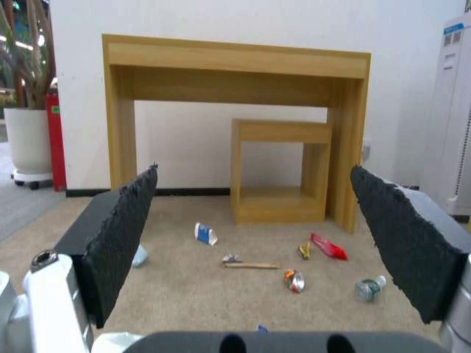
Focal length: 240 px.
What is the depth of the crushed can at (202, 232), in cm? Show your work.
True span ≈ 12.8 cm
Edges: (194, 229), (217, 239)
Span in pixels = √((217 − 194)² + (239 − 229)²) = 25 px
Depth = focal length × true span ÷ span in pixels = 240 × 12.8 ÷ 25 = 122.9 cm
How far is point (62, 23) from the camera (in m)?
1.580
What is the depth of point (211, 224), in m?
1.435
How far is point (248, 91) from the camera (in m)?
1.533
